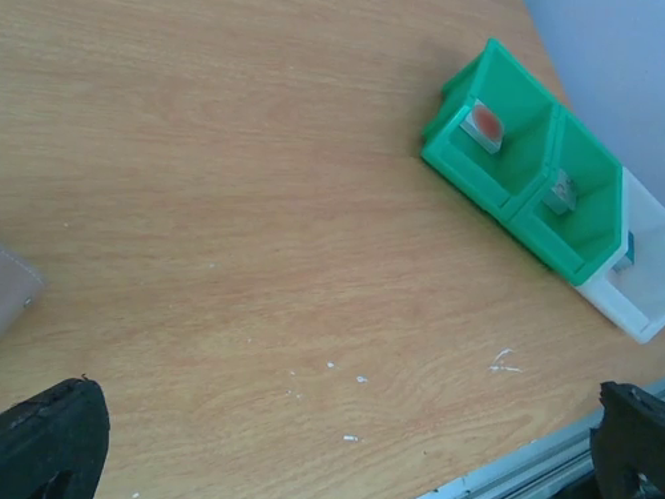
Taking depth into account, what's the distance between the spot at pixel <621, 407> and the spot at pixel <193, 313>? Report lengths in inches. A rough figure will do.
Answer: 12 inches
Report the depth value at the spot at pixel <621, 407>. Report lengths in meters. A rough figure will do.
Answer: 0.08 meters
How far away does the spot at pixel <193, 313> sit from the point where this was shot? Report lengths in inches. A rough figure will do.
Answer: 14 inches
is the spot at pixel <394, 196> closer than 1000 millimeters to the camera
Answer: yes
